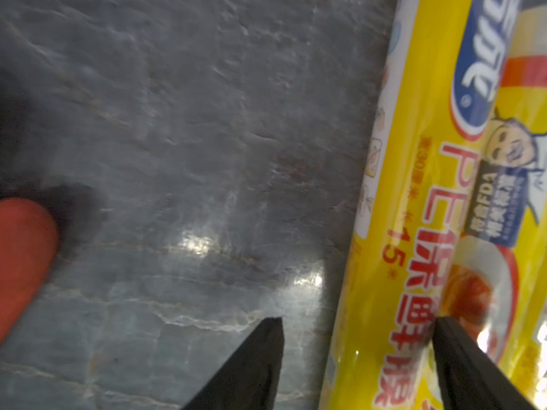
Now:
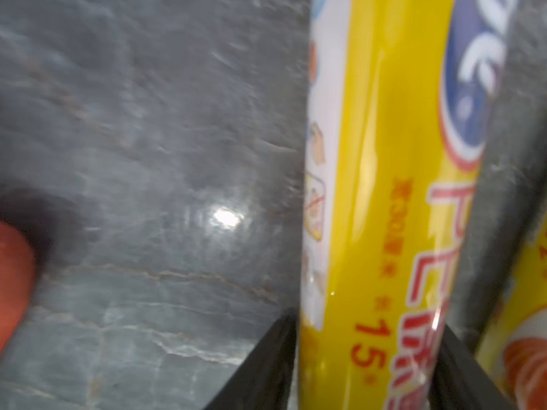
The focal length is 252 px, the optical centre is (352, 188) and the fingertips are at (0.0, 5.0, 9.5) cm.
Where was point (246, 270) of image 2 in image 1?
[237, 241]
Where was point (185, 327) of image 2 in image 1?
[182, 298]
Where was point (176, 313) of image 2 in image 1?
[175, 284]
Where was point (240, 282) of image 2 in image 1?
[232, 253]
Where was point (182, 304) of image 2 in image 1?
[181, 275]
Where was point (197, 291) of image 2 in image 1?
[194, 263]
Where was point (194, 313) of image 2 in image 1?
[191, 283]
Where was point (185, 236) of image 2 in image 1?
[186, 214]
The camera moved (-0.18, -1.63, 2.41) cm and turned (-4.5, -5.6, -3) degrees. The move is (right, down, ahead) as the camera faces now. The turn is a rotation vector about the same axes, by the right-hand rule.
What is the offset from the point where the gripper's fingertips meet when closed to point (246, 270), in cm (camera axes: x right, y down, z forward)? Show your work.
Match in image 1: (237, 241)
Lens distortion: small
Without the rotation = (237, 241) rotated by (4.5, 5.6, 3) degrees = (265, 214)
Parallax in y = 214 − 270 = -56 px
Pixels from centre = 214 − 188 = 26 px
Depth = (focal length × move down − pixels from centre × move ahead) ÷ parallax = (252 × (-1.63) − 26 × 2.41) ÷ (-56) = (-410.76 − 62.66) ÷ (-56) = -473.42 ÷ (-56) = 8.5 cm
Right of the camera ≈ -3.6 cm
Down from the camera ≈ 2.6 cm
From the fingertips = (right, down, depth) − fingertips = (-3.6, 2.6, 8.5) − (0.0, 5.0, 9.5) = (-3.6, -2.4, -1.0) cm
Is that point where the fingertips would close? no
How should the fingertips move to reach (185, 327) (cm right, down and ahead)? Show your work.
Match in image 1: (182, 298)
Lens distortion: small
Without the rotation = (182, 298) rotated by (4.5, 5.6, 3) degrees = (215, 262)
Parallax in y = 262 − 327 = -65 px
Pixels from centre = 262 − 188 = 74 px
Depth = (focal length × move down − pixels from centre × move ahead) ÷ parallax = (252 × (-1.63) − 74 × 2.41) ÷ (-65) = (-410.76 − 178.34) ÷ (-65) = -589.1 ÷ (-65) = 9.1 cm
Right of the camera ≈ -6.1 cm
Down from the camera ≈ 4.7 cm
From the fingertips = (right, down, depth) − fingertips = (-6.1, 4.7, 9.1) − (0.0, 5.0, 9.5) = (-6.1, -0.3, -0.4) cm
Is that point where the fingertips would close? no
